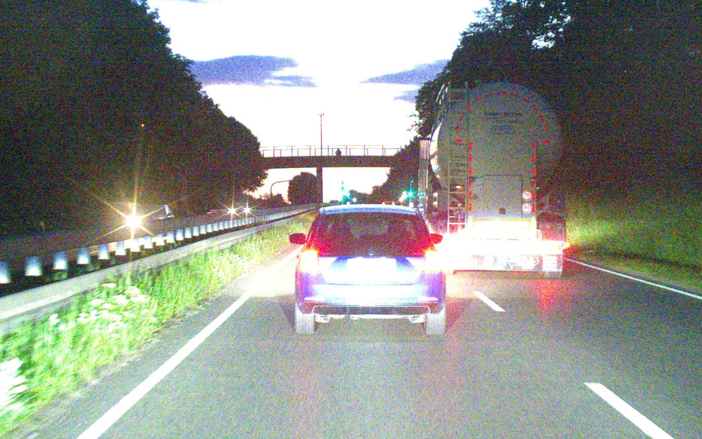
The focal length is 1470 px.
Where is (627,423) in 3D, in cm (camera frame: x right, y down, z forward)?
(191, 140, 1014)

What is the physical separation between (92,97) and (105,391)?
6711 centimetres

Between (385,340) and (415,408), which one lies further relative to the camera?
(385,340)

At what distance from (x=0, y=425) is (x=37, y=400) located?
1.13 meters

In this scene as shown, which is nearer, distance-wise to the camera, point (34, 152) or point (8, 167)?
point (8, 167)

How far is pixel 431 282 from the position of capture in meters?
15.0

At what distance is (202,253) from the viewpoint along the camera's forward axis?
24.6 m

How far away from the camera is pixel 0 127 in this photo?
62769mm

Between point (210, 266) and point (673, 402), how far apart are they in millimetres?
11747

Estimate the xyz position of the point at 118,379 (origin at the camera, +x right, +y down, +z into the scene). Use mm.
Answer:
(-1956, 1331, 12390)

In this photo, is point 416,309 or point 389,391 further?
point 416,309

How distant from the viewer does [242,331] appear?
16.8 meters

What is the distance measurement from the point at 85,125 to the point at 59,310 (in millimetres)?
63109

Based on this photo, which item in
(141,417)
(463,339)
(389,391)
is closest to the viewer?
(141,417)

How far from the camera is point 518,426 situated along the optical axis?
1000cm

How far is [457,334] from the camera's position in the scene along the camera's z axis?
15.5 meters

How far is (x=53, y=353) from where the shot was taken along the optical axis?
11.2 meters

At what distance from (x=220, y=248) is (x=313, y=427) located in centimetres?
1728

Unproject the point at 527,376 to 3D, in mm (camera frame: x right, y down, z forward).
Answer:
(1539, 1359, 12811)

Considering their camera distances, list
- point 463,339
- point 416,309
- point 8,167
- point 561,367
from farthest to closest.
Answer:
point 8,167 > point 463,339 > point 416,309 > point 561,367

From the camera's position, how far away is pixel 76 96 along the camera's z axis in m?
68.4

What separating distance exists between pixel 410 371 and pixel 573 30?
52.1 m

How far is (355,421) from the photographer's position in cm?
1011
